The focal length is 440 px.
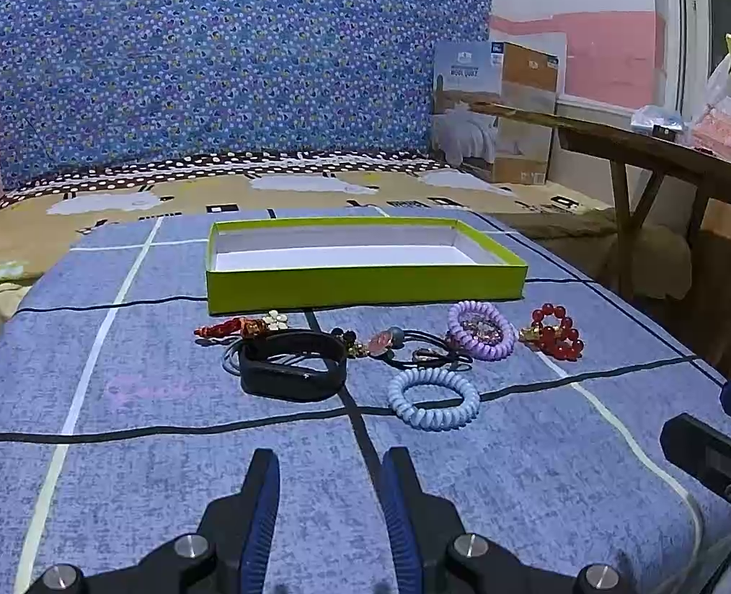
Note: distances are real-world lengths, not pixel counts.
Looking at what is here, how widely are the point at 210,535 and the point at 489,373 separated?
0.232 meters

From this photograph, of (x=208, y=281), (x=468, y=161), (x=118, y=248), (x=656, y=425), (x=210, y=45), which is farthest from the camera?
(x=468, y=161)

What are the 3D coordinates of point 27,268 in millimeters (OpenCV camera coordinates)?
(-521, -61, 545)

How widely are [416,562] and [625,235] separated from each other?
3.485 ft

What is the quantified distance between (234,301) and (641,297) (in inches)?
45.32

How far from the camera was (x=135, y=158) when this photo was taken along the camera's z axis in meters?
1.372

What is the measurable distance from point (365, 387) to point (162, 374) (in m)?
0.124

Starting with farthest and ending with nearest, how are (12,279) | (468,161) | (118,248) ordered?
(468,161) → (12,279) → (118,248)

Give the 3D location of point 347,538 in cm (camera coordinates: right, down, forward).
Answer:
(-0.6, 9.5, 15.6)

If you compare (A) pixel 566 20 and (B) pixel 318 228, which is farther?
(A) pixel 566 20

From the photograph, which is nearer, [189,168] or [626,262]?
[626,262]

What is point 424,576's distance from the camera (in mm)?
69

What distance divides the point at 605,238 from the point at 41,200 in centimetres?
150.7

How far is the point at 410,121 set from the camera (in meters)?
1.720

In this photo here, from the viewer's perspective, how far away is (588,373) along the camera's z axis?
0.943 ft

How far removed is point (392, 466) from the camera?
0.350ft

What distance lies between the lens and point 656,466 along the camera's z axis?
0.201 meters

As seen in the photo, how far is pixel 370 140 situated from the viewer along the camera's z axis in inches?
66.75

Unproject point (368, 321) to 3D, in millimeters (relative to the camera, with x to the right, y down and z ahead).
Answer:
(2, 18, 330)

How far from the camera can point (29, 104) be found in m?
1.117

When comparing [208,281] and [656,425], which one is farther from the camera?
[208,281]

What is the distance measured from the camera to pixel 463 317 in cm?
32.5

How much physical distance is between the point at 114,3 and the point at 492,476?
1703mm
